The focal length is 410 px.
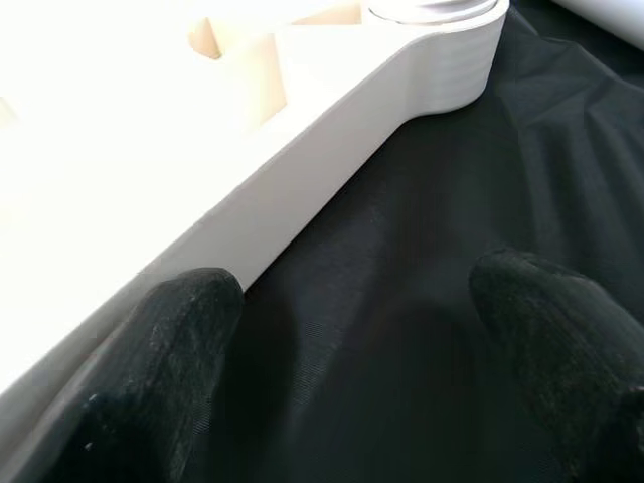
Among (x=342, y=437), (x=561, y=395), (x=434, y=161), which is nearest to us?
(x=561, y=395)

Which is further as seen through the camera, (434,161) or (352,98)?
(434,161)

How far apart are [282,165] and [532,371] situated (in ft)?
0.223

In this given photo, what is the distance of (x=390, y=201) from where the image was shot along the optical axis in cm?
14.8

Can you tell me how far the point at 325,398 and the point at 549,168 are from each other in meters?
0.116

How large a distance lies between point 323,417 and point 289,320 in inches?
1.14

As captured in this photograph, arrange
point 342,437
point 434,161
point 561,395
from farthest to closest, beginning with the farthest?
point 434,161
point 342,437
point 561,395

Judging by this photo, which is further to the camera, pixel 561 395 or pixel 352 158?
pixel 352 158

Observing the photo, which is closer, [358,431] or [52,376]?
[52,376]

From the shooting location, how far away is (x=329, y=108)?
10.5cm

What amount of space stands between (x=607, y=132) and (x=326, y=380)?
13.8cm

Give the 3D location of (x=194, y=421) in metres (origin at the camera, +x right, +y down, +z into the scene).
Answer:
(-0.023, 0.033, 0.073)

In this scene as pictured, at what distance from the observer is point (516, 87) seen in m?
0.186

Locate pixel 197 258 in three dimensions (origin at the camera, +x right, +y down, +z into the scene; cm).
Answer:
(-2.8, 0.5, 9.1)

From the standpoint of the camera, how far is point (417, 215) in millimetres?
142

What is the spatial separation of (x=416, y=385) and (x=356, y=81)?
0.083 m

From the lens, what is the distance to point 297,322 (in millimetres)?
120

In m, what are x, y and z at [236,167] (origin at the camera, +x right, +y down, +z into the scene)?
(-0.019, -0.016, 0.092)

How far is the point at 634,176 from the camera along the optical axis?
13.6 cm

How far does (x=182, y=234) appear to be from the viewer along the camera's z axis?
8.4cm

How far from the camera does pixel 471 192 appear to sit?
0.488 feet

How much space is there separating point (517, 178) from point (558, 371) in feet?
0.327

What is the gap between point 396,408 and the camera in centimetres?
10.2
